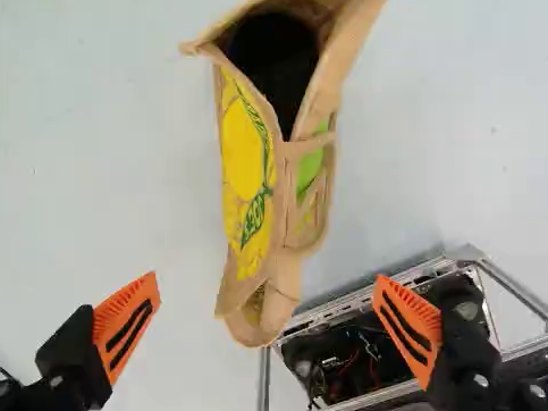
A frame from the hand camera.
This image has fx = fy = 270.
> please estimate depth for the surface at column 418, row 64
51.6 centimeters.
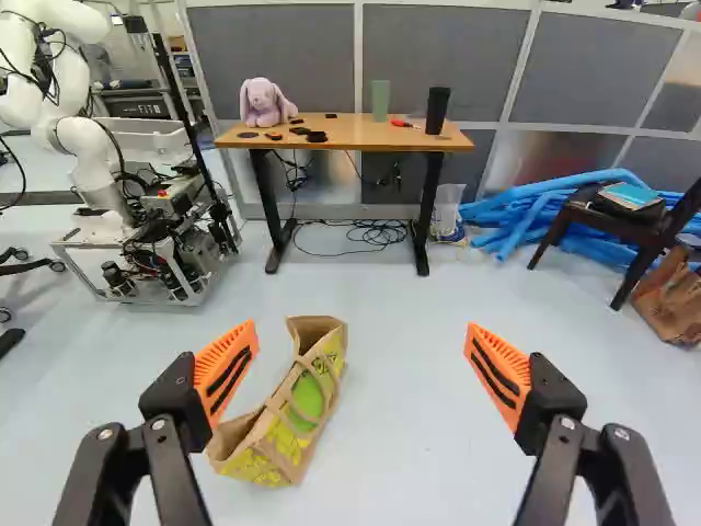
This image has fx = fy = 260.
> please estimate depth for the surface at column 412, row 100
133.9 centimeters.
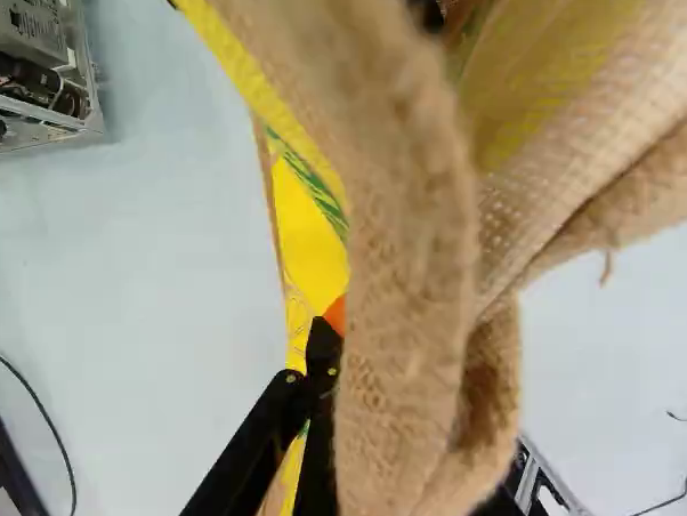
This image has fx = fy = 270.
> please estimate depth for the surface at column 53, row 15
57.3 centimeters.
